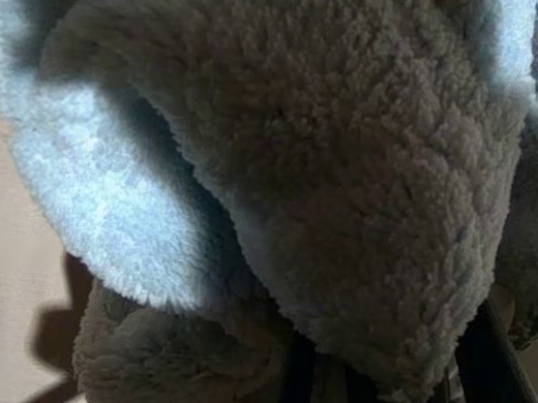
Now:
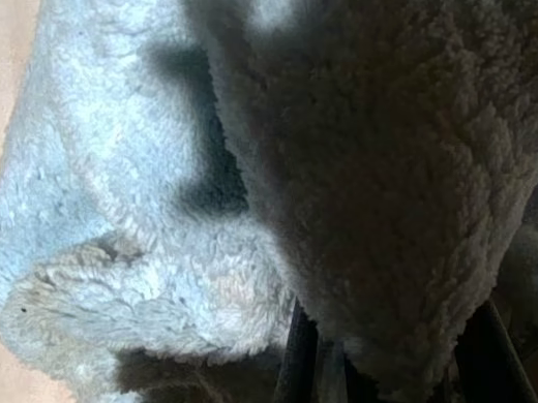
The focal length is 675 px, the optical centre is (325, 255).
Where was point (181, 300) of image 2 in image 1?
moved
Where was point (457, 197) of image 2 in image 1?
moved
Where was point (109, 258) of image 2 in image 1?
moved
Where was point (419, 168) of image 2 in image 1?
moved
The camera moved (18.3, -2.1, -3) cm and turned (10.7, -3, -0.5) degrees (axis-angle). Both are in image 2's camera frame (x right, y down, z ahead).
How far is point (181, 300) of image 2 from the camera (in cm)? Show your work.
Match in image 1: it moved, so can't triangulate
Depth ≈ 11.3 cm
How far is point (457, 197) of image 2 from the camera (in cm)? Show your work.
Match in image 1: it moved, so can't triangulate
Depth ≈ 9.2 cm
